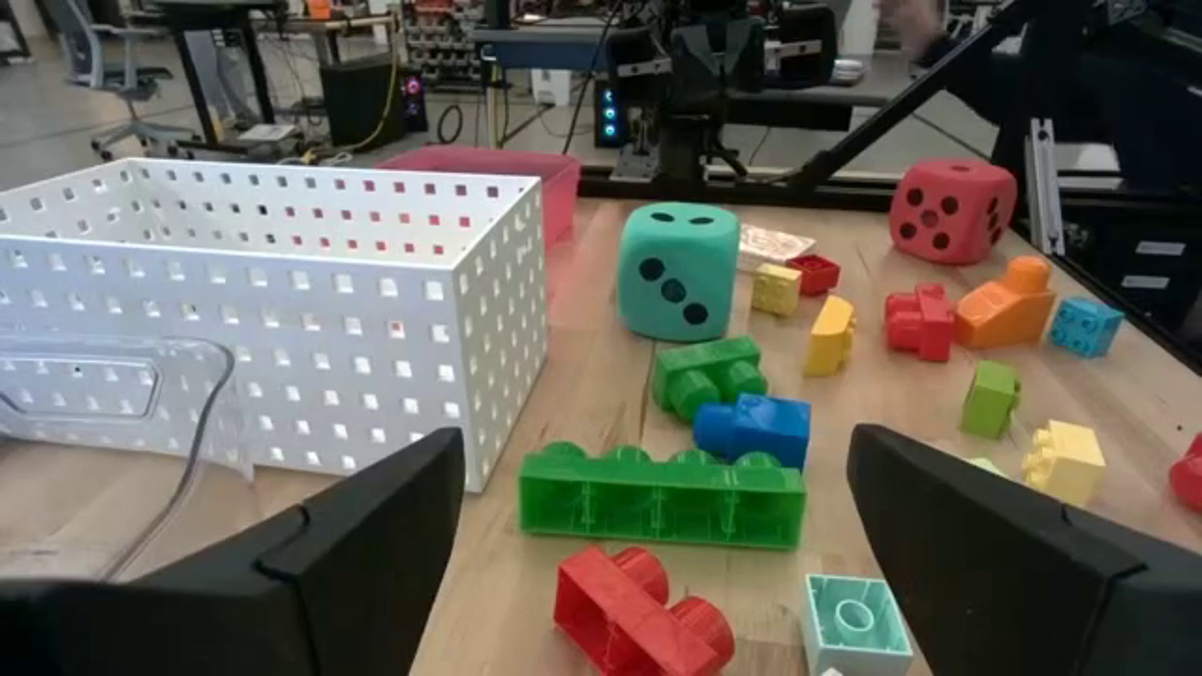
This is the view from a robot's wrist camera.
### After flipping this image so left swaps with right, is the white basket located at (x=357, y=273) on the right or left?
right

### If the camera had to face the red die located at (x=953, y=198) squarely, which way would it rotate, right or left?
right

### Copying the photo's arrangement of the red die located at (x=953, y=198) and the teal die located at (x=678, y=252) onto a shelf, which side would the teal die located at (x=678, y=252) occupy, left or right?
left

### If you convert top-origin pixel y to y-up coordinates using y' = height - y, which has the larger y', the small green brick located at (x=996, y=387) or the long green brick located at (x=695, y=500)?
the small green brick

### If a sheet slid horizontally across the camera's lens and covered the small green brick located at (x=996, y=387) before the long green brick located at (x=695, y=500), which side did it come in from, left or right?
right

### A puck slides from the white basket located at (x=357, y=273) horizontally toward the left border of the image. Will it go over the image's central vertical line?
no

